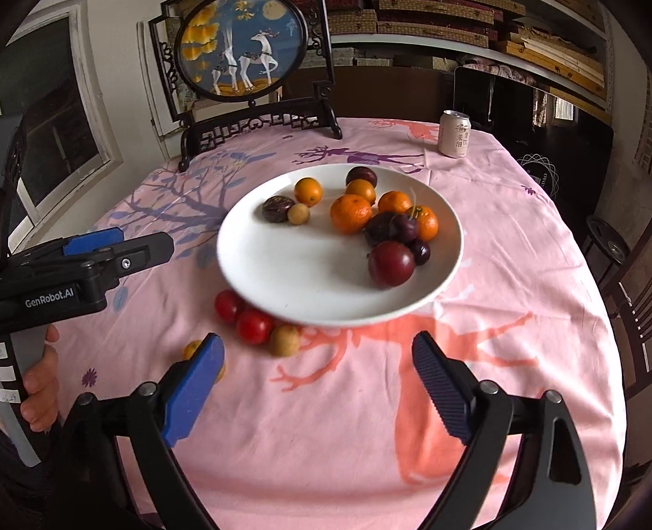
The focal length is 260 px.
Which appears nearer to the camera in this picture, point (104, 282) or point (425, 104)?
point (104, 282)

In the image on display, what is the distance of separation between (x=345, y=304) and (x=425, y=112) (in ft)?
3.713

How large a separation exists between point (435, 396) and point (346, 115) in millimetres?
1274

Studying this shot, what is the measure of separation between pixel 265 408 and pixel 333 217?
19.7 centimetres

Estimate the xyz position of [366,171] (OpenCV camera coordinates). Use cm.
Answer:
(5.1, -11.7, 30.5)

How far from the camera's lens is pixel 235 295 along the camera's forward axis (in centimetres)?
21.4

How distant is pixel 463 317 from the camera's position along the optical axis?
0.657 ft

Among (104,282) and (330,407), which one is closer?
(104,282)

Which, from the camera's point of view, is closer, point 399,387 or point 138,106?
point 399,387

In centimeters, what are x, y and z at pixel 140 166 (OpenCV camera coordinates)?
(-104.7, -56.1, 110.3)

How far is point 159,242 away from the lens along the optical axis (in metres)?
0.126

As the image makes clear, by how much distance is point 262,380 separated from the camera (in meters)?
0.181

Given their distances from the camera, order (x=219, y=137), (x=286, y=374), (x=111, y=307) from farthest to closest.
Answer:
(x=219, y=137) > (x=111, y=307) > (x=286, y=374)

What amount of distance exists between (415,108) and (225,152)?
90.0 centimetres

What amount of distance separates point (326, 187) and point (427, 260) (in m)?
0.178

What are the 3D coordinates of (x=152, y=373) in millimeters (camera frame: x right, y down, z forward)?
(-158, 100, 180)

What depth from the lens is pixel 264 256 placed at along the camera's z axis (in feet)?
0.877

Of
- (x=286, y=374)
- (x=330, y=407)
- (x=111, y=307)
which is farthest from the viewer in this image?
(x=111, y=307)

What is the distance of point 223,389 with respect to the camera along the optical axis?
0.574 feet

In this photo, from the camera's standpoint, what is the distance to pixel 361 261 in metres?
0.252

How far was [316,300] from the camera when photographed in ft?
0.730

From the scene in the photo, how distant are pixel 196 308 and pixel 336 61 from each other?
1304mm

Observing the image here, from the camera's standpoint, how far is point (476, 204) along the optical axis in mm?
315
